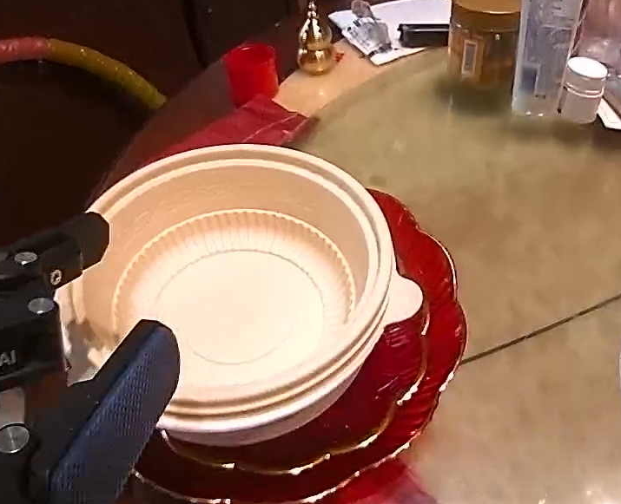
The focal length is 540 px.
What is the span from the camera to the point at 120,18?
1.09 metres

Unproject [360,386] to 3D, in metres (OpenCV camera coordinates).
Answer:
(0.020, 0.058, 0.226)

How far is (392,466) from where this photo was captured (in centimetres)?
25.9

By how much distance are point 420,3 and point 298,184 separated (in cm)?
50.7

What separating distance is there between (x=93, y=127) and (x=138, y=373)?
44.14 inches

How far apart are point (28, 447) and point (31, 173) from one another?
1.11 metres

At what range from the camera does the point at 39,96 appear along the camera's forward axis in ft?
3.17

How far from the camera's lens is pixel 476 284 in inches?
13.81

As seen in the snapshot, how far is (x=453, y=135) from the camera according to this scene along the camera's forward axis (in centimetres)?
46.1

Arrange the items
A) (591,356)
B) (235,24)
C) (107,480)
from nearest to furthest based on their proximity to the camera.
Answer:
(107,480) < (591,356) < (235,24)

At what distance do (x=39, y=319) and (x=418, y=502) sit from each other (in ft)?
0.65

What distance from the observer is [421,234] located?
0.28 metres

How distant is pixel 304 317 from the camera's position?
248 millimetres

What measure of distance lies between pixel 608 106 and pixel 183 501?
18.38 inches

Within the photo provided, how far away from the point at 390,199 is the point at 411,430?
0.14m

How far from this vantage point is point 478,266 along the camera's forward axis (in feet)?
1.18

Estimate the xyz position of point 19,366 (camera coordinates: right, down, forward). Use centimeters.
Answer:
(-7.5, 3.1, 12.1)

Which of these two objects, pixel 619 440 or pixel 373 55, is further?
pixel 373 55

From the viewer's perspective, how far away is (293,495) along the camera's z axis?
0.667 feet

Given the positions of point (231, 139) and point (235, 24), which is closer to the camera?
point (231, 139)

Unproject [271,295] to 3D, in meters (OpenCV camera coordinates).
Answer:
(-0.019, 0.021, 0.260)

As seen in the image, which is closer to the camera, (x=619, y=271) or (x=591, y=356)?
(x=591, y=356)

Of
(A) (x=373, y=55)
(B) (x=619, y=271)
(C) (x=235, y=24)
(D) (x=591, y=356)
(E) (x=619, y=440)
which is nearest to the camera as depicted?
(E) (x=619, y=440)
